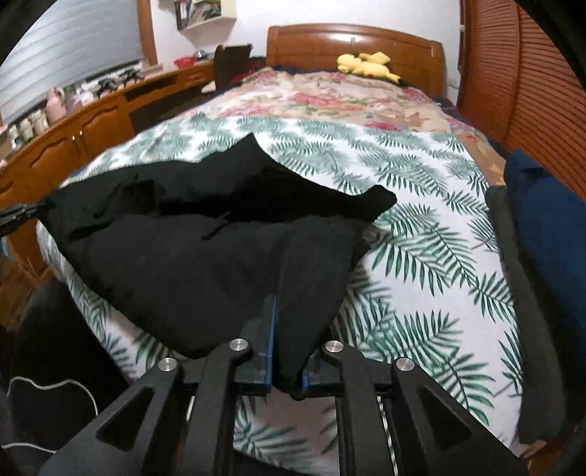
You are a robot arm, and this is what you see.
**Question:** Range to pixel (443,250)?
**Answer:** 26.4 centimetres from the camera.

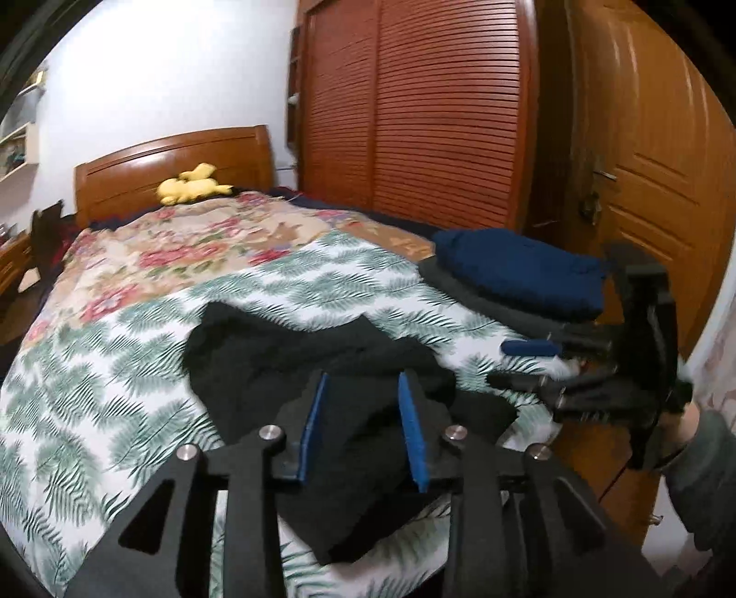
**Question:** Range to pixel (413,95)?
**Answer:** 84.7 centimetres from the camera.

